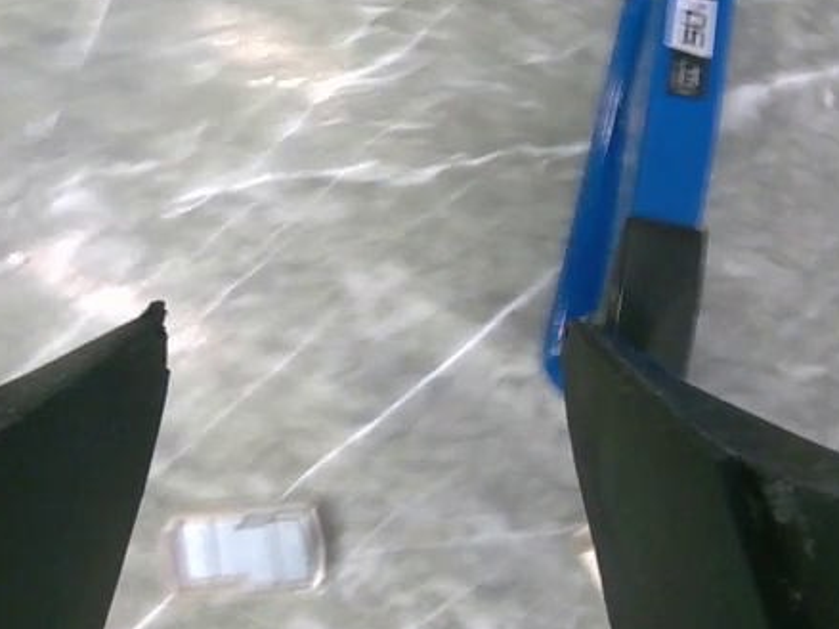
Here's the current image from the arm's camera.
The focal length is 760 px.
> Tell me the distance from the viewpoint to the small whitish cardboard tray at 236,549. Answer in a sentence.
The small whitish cardboard tray at 236,549 lies at roughly 28.5 centimeters from the camera.
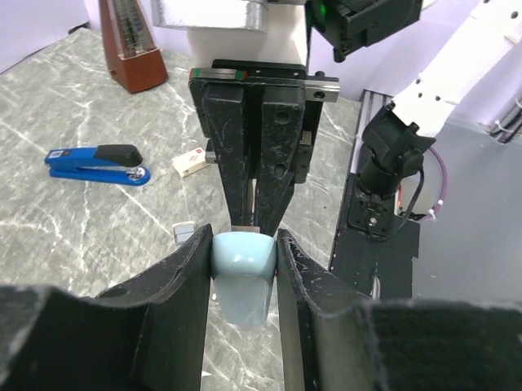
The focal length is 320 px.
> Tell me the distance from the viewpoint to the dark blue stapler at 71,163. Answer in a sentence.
The dark blue stapler at 71,163 lies at roughly 47.5 centimeters from the camera.
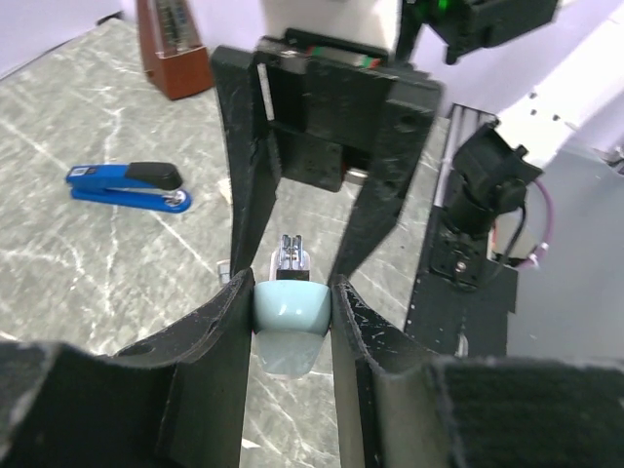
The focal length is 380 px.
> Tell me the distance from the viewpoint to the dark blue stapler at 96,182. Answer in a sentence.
The dark blue stapler at 96,182 lies at roughly 47.0 centimeters from the camera.
